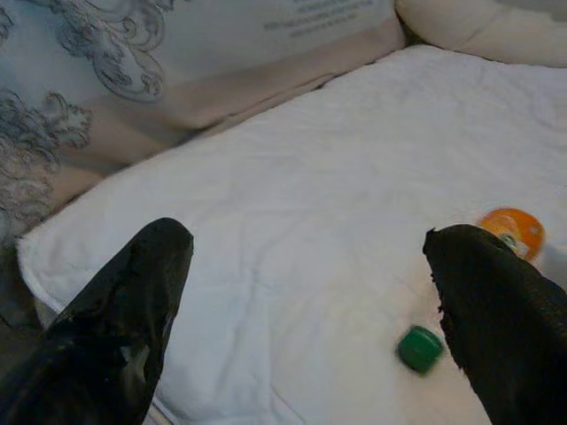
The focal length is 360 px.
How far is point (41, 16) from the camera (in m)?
0.373
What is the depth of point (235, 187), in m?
0.439
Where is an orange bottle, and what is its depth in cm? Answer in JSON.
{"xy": [512, 229], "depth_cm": 31.9}
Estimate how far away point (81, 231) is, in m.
0.384
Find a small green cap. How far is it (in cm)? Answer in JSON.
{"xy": [420, 350], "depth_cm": 26.7}
